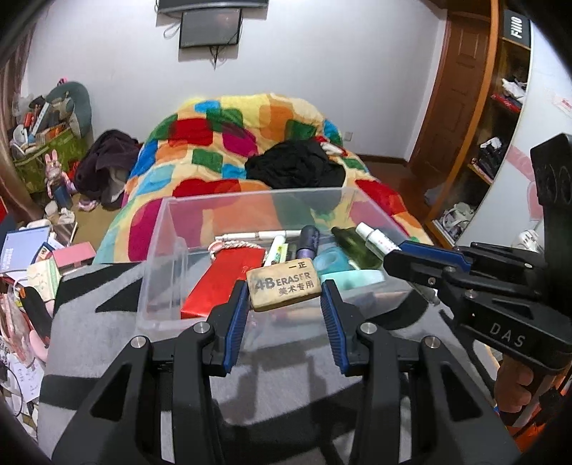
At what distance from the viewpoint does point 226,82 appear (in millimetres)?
1268

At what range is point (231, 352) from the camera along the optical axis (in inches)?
2.76

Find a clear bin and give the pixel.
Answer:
[161,258]

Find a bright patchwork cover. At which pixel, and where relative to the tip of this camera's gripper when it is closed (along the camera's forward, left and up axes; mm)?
[222,143], offset (540, 214, 326)

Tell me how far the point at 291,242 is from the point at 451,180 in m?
1.363

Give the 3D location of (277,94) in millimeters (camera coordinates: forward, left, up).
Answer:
(774, 36, 555)

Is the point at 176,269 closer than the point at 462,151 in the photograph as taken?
Yes

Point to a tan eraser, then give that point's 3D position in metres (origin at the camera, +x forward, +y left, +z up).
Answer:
(283, 283), at (0.117, 0.001, -0.029)

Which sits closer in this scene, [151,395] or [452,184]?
[151,395]

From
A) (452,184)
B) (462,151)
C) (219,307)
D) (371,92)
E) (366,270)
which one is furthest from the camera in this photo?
(371,92)

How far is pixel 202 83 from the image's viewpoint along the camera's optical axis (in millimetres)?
1213

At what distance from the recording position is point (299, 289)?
116 millimetres

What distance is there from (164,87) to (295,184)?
4.460ft

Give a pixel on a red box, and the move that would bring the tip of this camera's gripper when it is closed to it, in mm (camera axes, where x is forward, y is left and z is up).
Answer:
[222,283], offset (73, 62, -16)

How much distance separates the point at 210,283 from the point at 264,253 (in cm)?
8.3

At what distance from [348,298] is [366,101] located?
204.3 cm

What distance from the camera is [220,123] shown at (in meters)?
0.690

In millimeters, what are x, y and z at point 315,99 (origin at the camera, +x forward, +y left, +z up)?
(1550, -237, 1065)

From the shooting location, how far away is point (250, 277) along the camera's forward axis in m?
0.118

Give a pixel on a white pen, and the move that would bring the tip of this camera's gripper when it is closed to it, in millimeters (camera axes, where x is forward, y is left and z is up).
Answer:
(257, 235), offset (148, 36, 29)

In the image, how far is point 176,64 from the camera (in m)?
1.038

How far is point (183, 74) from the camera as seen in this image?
111.3 cm
